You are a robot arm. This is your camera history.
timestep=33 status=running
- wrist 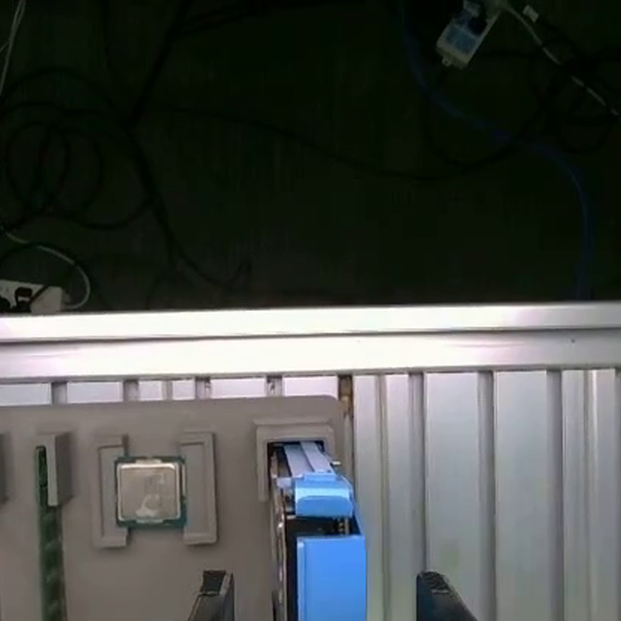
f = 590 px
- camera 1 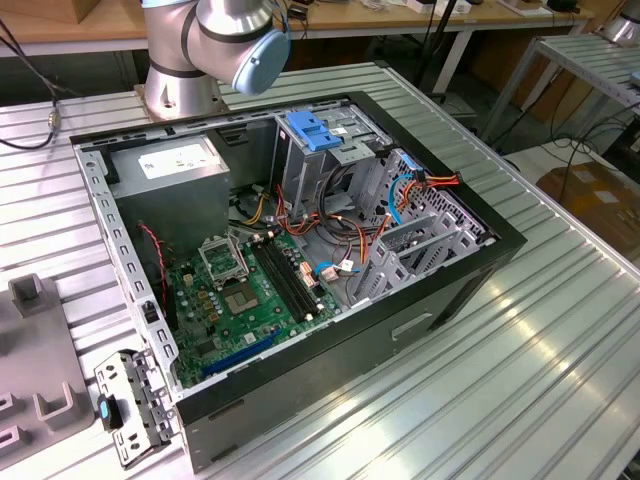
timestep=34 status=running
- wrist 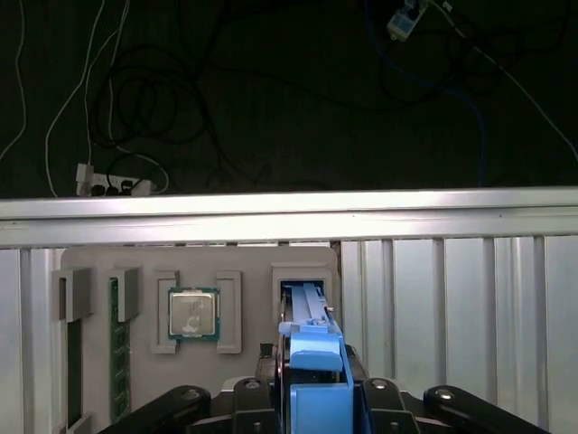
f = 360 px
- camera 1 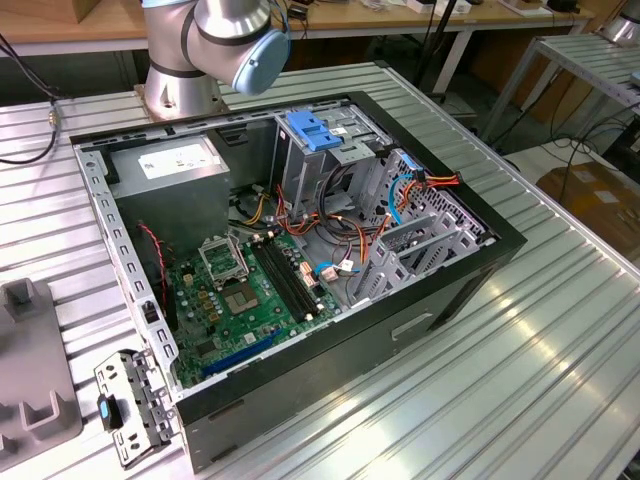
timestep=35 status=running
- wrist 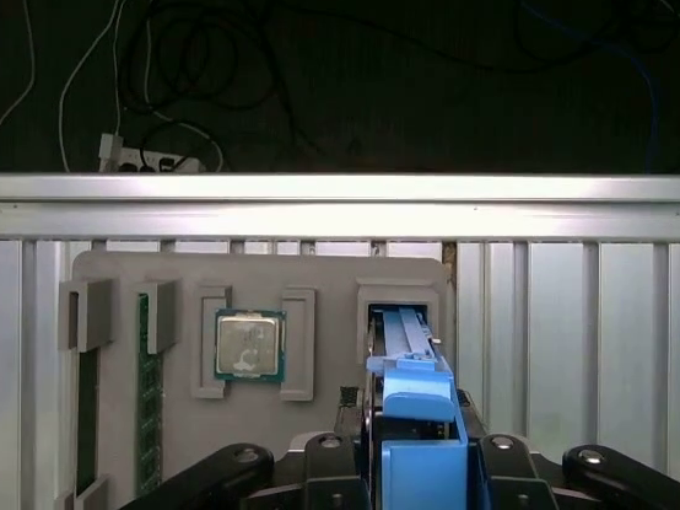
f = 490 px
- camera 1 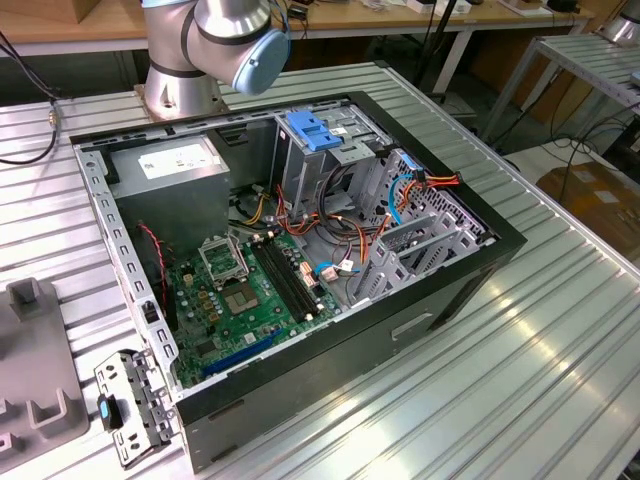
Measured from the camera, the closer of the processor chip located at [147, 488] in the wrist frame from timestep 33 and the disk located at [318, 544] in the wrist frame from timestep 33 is the disk.
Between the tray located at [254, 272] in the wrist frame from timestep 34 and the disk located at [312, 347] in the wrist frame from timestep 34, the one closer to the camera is the disk.
